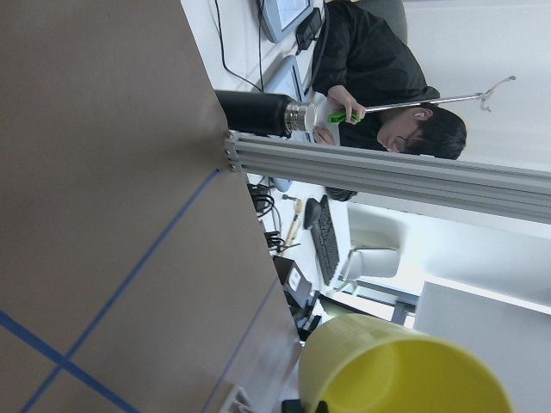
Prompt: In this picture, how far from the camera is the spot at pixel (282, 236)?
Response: 120.4 cm.

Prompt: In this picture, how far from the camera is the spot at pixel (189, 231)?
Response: 62.2 cm.

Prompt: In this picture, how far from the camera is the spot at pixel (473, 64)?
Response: 230.2 cm.

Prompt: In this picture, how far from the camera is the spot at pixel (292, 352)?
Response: 117.7 cm.

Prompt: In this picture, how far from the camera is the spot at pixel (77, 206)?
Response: 43.9 cm.

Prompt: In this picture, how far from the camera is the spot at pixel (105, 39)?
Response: 43.0 cm.

